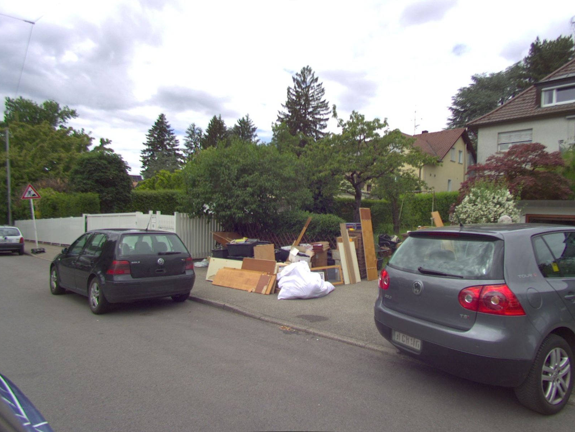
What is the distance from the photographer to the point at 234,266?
8.39 meters

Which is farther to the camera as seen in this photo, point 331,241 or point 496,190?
point 496,190

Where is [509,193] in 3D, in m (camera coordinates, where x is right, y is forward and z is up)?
(6.41, 10.19, 0.62)

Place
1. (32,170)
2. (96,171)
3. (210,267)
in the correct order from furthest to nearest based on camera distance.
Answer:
(32,170), (96,171), (210,267)

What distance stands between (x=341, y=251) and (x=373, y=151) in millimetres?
5393

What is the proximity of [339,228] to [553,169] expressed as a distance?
9746 mm

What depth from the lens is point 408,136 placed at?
13.9 meters

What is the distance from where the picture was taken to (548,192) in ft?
41.9

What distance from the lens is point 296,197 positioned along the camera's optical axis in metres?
10.8

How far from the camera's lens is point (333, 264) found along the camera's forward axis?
8.10 meters

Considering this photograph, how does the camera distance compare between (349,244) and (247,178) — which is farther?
(247,178)

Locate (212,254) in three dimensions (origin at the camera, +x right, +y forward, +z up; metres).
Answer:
(-2.16, 10.48, -1.09)

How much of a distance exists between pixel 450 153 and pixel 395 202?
74.7 ft

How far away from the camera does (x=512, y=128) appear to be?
911 inches

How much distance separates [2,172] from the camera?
1309 inches

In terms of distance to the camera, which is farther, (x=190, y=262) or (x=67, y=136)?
(x=67, y=136)

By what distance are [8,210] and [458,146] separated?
145ft

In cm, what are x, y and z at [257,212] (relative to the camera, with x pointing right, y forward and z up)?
(-85, 1032, 9)

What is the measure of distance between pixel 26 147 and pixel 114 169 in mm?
15618

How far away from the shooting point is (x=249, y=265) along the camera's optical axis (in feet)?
26.2

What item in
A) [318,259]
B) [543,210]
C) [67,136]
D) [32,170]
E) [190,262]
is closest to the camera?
[190,262]

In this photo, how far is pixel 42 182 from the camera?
29854 mm

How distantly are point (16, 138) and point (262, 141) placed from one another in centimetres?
3628
